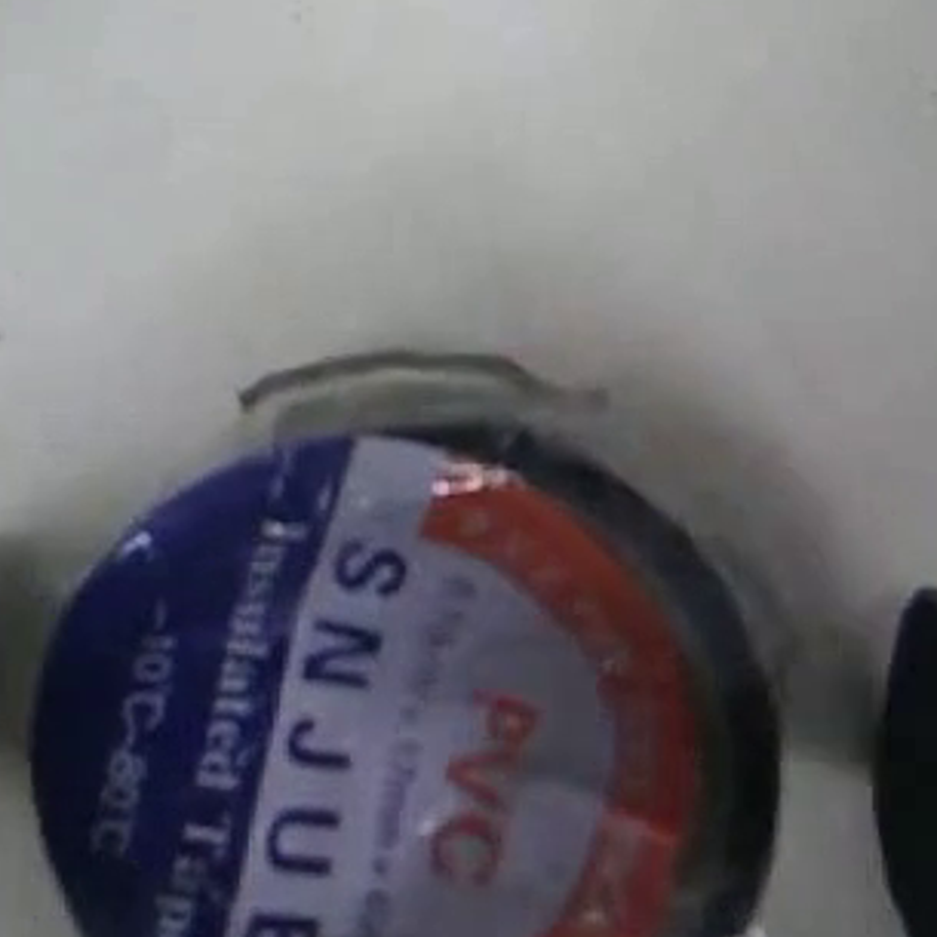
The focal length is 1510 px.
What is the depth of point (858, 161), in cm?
13.1
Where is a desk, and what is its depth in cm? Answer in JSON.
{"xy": [35, 1], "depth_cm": 13.2}
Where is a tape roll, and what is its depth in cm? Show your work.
Pixel: (400, 812)
Endpoints: (32, 760), (778, 760)
Apparent size = 778 - 32 = 746 px
Real size ~ 5.3 cm
Distance from the camera = focal length * real size / apparent size = 1510 * 5.3 / 746 = 10.7 cm
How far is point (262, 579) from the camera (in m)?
0.104
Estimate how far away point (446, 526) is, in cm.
10.4
